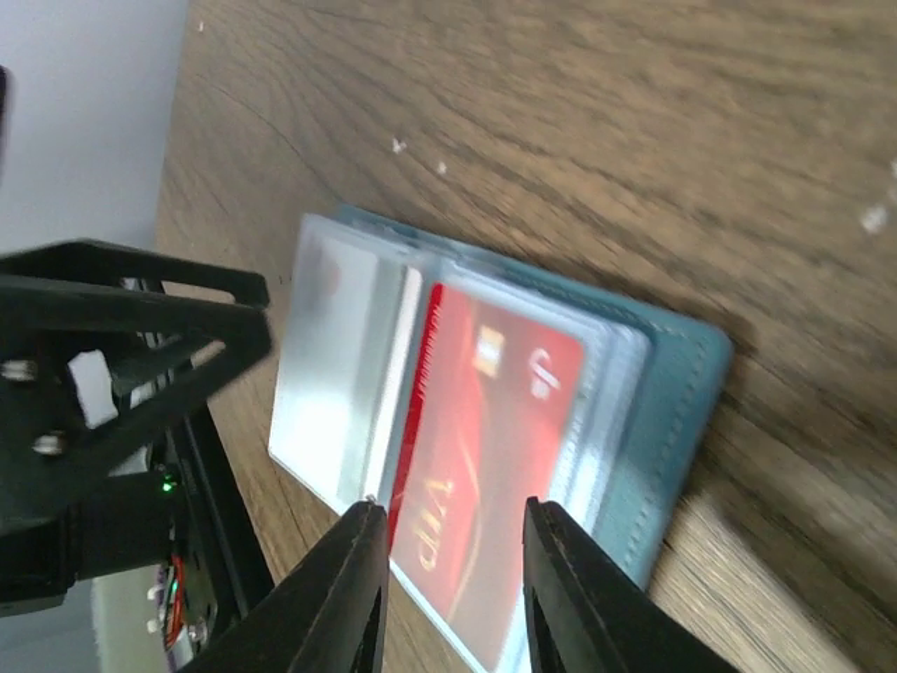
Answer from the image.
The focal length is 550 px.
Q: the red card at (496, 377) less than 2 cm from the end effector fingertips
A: nope
